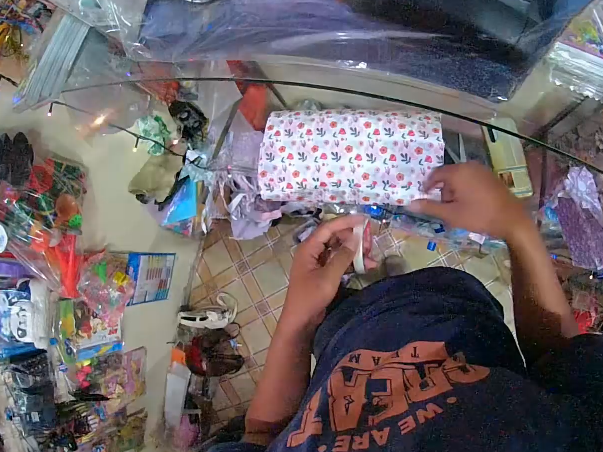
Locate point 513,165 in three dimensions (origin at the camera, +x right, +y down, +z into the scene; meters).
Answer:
(0.382, -0.118, 0.454)

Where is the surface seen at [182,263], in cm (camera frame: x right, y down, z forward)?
(-65.4, 19.7, 158.1)

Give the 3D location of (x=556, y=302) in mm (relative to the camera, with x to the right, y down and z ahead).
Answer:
(307, 90, 266)

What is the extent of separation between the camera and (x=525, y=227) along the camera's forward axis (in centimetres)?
27.7

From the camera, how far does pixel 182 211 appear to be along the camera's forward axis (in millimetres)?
1105

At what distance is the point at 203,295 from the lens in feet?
5.28

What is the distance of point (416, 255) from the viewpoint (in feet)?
4.74

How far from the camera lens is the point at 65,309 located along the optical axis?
0.83m

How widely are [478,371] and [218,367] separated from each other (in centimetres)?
159.6

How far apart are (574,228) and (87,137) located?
1201 millimetres

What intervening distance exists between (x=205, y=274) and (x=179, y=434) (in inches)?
41.08

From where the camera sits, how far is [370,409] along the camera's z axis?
24.5cm

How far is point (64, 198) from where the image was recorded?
655mm

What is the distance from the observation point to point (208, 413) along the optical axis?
1.52 metres

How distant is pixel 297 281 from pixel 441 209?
194 mm

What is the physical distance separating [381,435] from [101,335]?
120.0 centimetres

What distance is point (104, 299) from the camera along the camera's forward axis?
0.98 m
